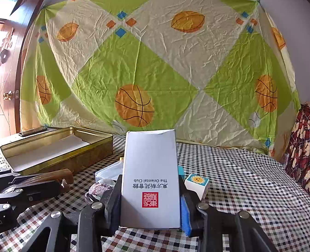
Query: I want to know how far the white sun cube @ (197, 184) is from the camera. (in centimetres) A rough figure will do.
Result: Roughly 21 centimetres.
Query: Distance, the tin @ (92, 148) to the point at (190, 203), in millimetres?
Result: Roughly 276 millimetres.
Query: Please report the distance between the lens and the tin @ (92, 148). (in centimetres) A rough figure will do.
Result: Roughly 30 centimetres.
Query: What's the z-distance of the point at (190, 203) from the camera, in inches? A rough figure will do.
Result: Roughly 3 inches.
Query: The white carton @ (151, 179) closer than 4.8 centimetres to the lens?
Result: Nope.
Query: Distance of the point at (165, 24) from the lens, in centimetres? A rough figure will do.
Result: Roughly 46 centimetres.
